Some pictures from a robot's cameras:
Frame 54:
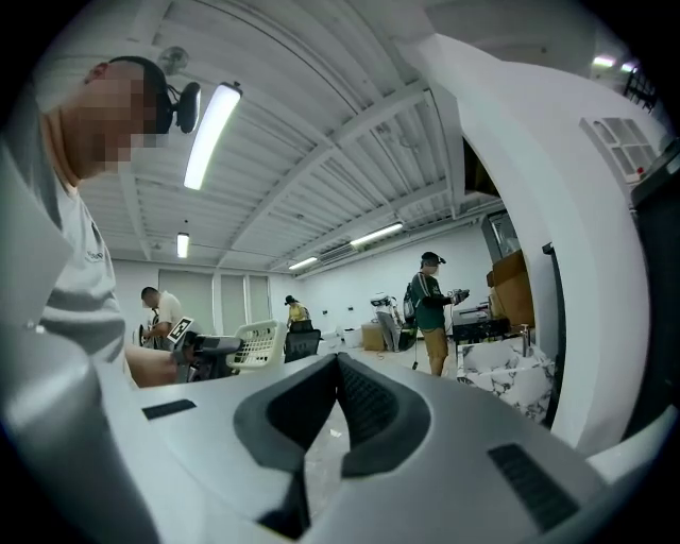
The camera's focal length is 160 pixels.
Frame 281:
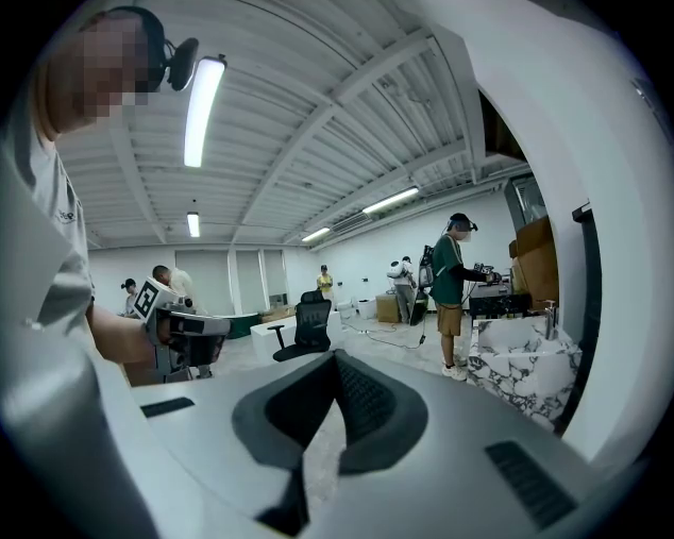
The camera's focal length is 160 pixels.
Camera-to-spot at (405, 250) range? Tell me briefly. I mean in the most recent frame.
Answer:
It's about 12.6 feet away.
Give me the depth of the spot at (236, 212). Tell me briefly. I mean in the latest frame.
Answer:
Maybe 9.8 feet.
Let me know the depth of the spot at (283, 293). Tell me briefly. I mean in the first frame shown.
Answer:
I'd estimate 16.6 feet.
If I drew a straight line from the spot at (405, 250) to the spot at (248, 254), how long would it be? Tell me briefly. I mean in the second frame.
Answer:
About 14.7 feet.
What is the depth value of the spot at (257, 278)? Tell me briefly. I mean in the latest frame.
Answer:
The depth is 15.3 feet.
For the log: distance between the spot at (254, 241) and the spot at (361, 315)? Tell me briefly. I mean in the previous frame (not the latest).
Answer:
Somewhere around 11.2 feet.
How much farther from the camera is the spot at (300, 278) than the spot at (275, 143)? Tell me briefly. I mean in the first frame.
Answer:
Approximately 12.9 feet.
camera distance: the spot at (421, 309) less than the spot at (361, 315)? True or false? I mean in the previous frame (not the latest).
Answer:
True.
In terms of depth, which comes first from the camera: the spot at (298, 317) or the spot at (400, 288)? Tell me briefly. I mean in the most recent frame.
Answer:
Looks like the spot at (298, 317).
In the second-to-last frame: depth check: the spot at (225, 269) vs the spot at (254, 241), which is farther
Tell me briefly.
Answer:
Farther: the spot at (225, 269)
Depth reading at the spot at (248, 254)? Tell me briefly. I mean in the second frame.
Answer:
Around 15.0 feet.
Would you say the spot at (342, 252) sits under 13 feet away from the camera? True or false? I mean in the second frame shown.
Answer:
False.
